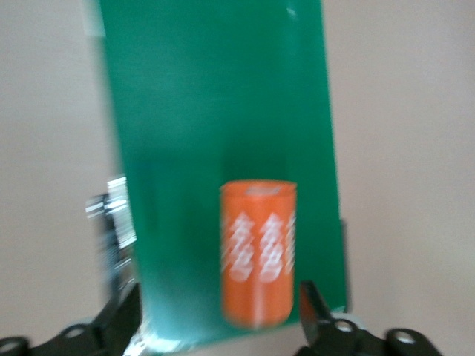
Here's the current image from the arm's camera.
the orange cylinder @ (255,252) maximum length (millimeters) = 82
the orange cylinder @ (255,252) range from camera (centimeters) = 15.6
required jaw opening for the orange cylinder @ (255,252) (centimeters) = 4.2
